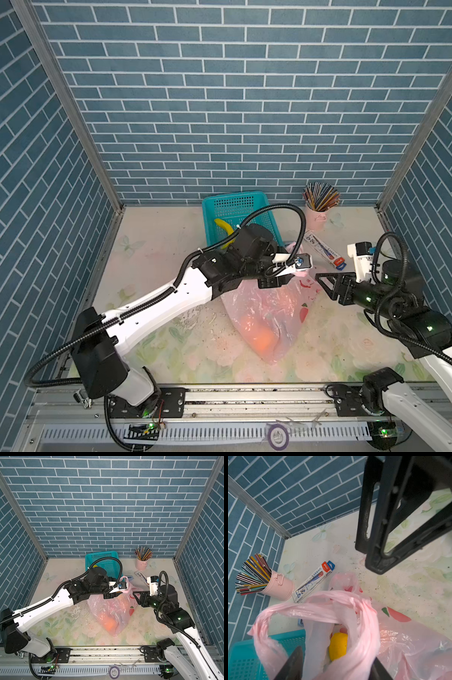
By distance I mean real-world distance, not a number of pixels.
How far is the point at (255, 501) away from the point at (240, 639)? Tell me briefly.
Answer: I get 568 millimeters.
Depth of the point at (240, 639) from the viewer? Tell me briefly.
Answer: It's about 447 millimeters away.
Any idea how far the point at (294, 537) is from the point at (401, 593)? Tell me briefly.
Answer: 578 millimeters
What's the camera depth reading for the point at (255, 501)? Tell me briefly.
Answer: Its depth is about 587 millimeters.
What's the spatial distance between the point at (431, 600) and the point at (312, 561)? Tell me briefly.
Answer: Around 417 millimeters, point to point.
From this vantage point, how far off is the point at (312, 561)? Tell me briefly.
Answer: Around 538 millimeters.
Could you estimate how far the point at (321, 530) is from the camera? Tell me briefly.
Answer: 603 millimeters, roughly.
